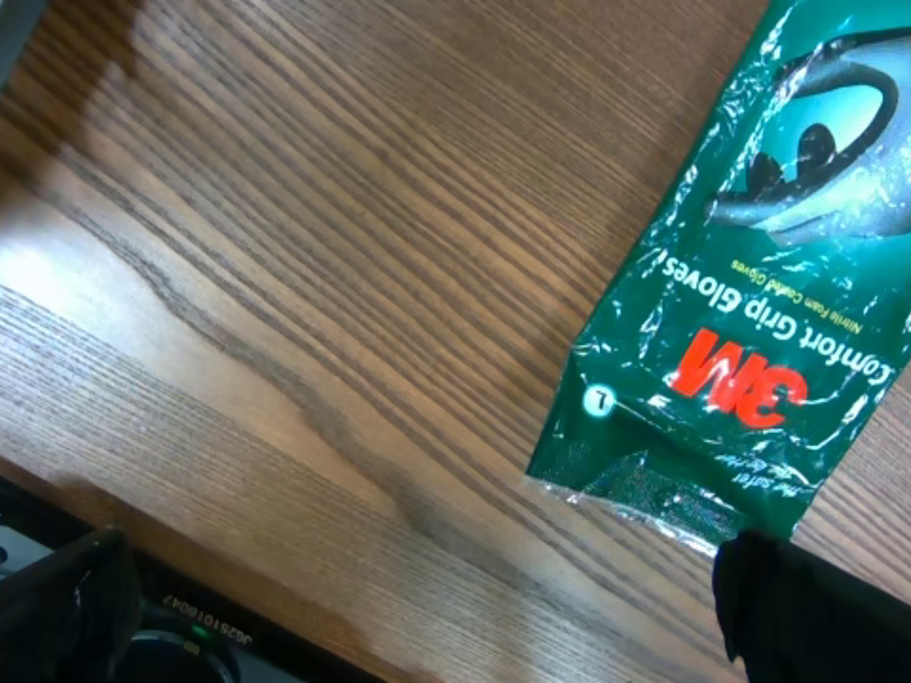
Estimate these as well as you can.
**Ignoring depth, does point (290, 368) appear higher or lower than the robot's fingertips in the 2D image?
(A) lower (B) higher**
(B) higher

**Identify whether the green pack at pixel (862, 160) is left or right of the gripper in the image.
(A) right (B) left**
(A) right

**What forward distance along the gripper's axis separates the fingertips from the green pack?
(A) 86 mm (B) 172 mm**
(B) 172 mm

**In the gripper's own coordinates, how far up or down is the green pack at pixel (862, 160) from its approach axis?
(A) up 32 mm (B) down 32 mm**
(A) up 32 mm

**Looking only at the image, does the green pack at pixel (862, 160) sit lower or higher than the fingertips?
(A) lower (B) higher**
(B) higher

